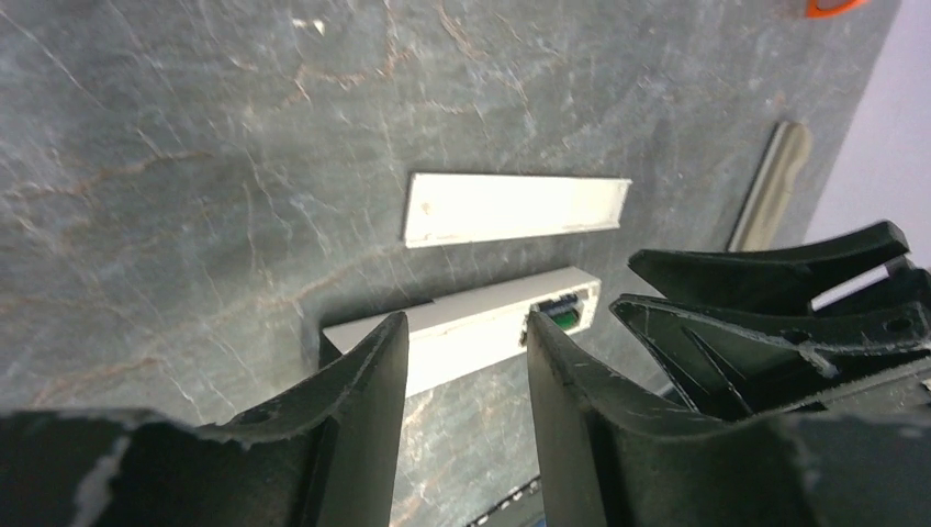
Measured at the fingertips, my distance to the remote at column 462, row 335 is 4.7cm.
